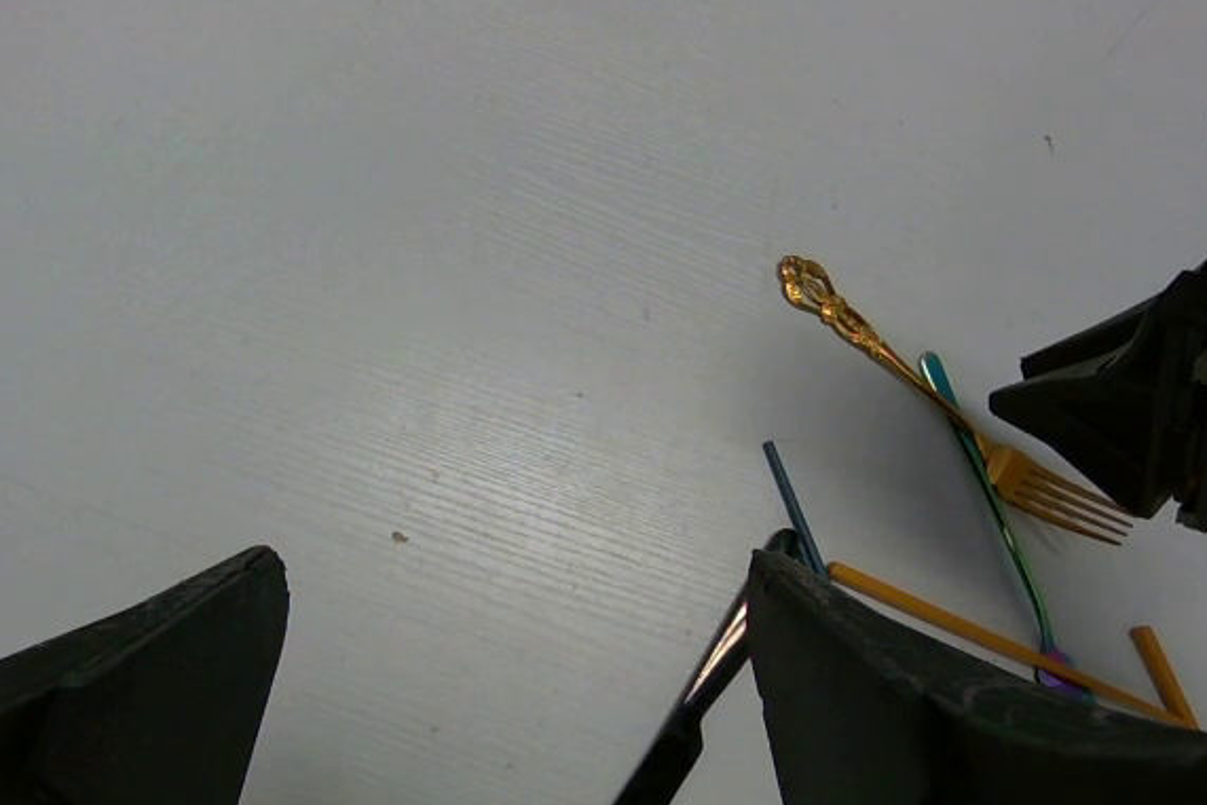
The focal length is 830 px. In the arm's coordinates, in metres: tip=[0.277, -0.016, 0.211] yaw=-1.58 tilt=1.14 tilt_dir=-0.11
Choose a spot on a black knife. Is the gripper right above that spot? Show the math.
Black knife: at (654, 784)
Where the gripper would land: (431, 630)
Error right in the image ≈ 0.095 m
Error up in the image ≈ -0.062 m
Image right, in the arm's axes = (cos(yaw), sin(yaw)) = (cos(-1.58), sin(-1.58)) = (-0.009, -1.000)
Image up, in the arm's axes = (-sin(yaw), cos(yaw)) = (1.000, -0.009)
Move = error right * image right + error up * image up = 0.095 * (-0.009, -1.000) + (-0.062) * (1.000, -0.009) = (-0.063, -0.094) m
Goal = tip + move = (0.277, -0.016) + (-0.063, -0.094) = (0.214, -0.110) m
Length of the move = sqrt((-0.063)^2 + (-0.094)^2) = 0.113 m
Lined up (within 0.02 m)? 0.113 >= 0.02, so no
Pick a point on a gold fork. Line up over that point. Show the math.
Gold fork: at (1026, 482)
Where the gripper would land: (431, 630)
Error right in the image ≈ 0.283 m
Error up in the image ≈ 0.074 m
Image right, in the arm's axes = (cos(yaw), sin(yaw)) = (cos(-1.58), sin(-1.58)) = (-0.009, -1.000)
Image up, in the arm's axes = (-sin(yaw), cos(yaw)) = (1.000, -0.009)
Move = error right * image right + error up * image up = 0.283 * (-0.009, -1.000) + 0.074 * (1.000, -0.009) = (0.071, -0.284) m
Goal = tip + move = (0.277, -0.016) + (0.071, -0.284) = (0.348, -0.300) m
Length of the move = sqrt(0.071^2 + (-0.284)^2) = 0.293 m
Already lined up (within 0.02 m)? 0.293 >= 0.02, so no
